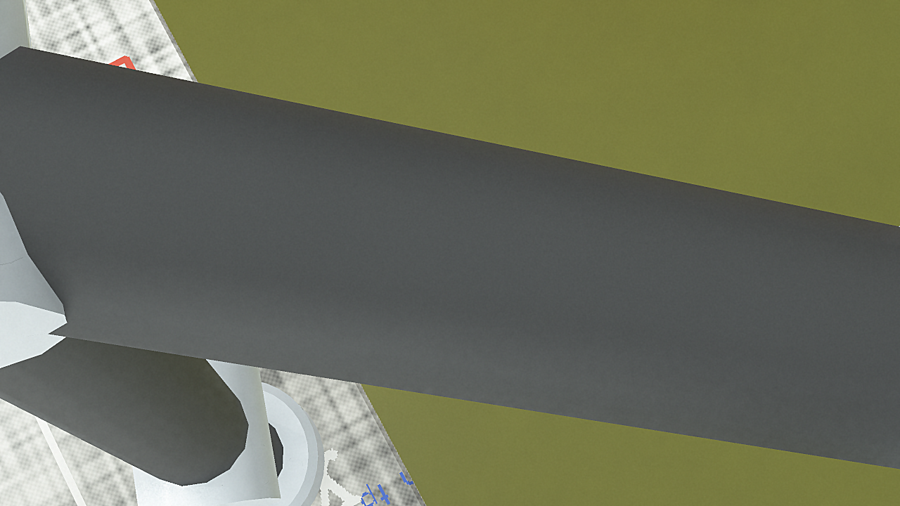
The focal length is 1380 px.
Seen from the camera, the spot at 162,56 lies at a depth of 73.0 cm.
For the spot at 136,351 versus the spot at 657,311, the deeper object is the spot at 136,351.
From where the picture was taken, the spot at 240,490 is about 53.2 cm away.
